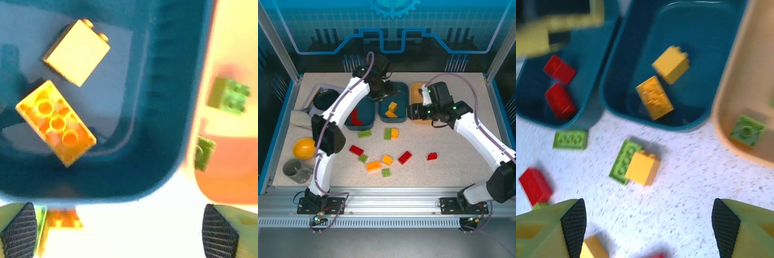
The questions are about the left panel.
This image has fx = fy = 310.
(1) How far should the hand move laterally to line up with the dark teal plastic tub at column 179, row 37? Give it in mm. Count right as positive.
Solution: 48
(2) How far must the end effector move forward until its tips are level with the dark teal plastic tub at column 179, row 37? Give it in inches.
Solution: 7.2
